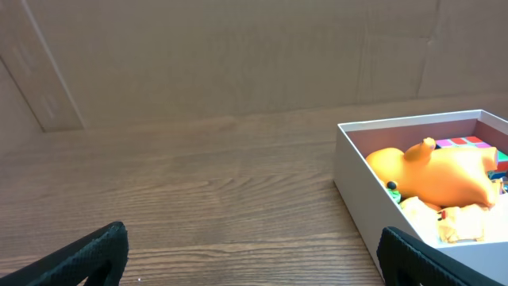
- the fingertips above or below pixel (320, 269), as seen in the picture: Above.
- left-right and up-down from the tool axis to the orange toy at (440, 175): Right: 19 centimetres, down: 7 centimetres.
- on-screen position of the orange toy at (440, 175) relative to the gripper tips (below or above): Above.
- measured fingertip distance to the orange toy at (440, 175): 26 centimetres.
